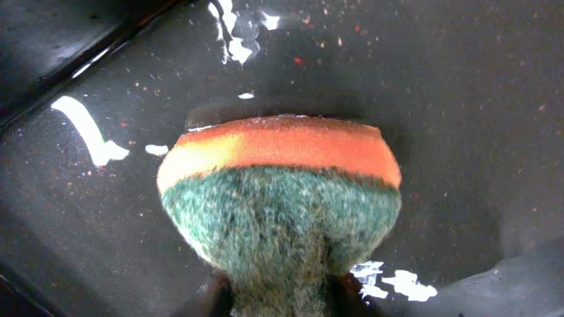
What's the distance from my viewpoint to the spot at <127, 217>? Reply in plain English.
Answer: 9.8 cm from the camera.
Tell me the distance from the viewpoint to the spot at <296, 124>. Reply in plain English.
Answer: 7.4 cm, roughly.
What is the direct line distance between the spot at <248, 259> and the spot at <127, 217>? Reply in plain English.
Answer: Somewhere around 5.5 cm.
